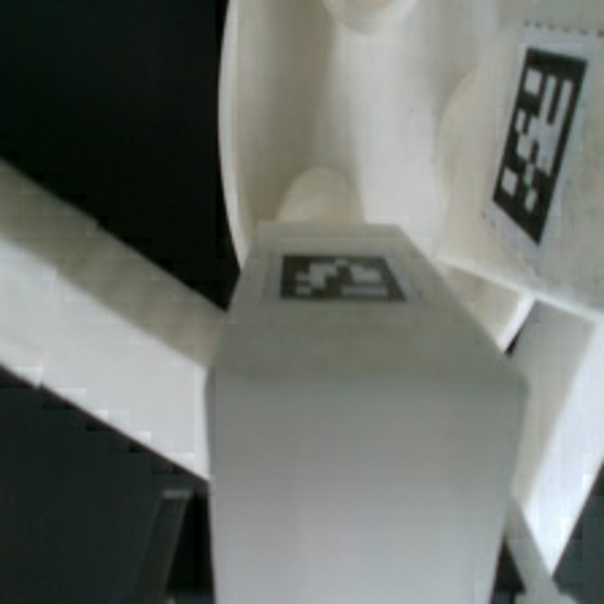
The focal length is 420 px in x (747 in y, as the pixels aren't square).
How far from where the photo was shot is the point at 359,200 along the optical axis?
15.7 cm

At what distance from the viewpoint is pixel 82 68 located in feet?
0.450

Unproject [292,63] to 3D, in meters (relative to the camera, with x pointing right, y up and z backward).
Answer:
(-0.005, 0.044, -0.142)

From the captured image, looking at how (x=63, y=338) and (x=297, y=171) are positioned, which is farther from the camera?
(x=297, y=171)

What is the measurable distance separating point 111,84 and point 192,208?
0.109 feet

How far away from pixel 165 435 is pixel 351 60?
0.092 metres

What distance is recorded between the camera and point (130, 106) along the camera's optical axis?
0.140 metres

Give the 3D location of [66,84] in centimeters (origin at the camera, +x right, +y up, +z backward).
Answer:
(-7.7, 3.8, -13.8)

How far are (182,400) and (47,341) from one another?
0.126 ft

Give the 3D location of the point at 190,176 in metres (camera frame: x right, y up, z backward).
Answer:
(-0.040, 0.023, -0.146)

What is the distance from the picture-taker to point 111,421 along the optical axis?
0.421 feet

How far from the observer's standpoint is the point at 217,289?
15.4 cm

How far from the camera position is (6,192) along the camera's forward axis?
0.430 feet

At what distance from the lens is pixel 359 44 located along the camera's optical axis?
0.478 feet

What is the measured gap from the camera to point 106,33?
0.136m

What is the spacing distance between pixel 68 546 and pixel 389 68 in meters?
0.160

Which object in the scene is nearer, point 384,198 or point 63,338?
point 63,338

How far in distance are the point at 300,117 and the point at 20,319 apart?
0.092 metres

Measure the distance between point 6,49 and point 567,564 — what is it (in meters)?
0.244

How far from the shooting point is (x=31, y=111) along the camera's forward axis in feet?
0.454
